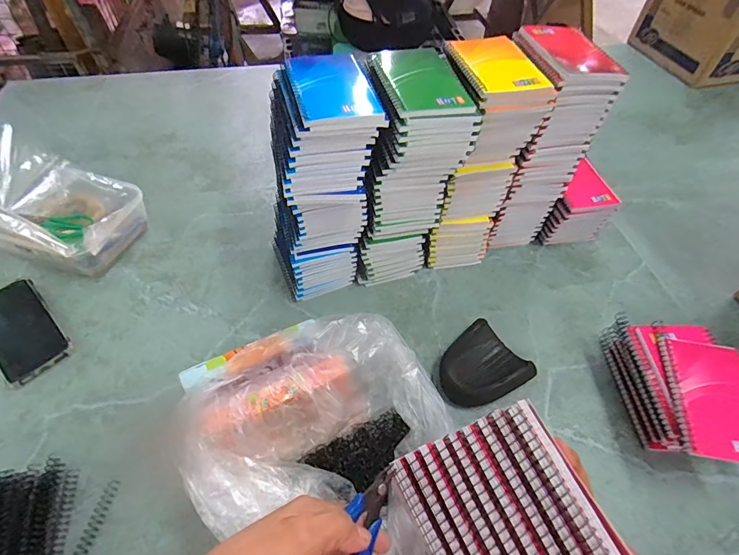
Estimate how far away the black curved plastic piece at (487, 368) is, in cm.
52.5
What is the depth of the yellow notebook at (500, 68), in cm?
47.2
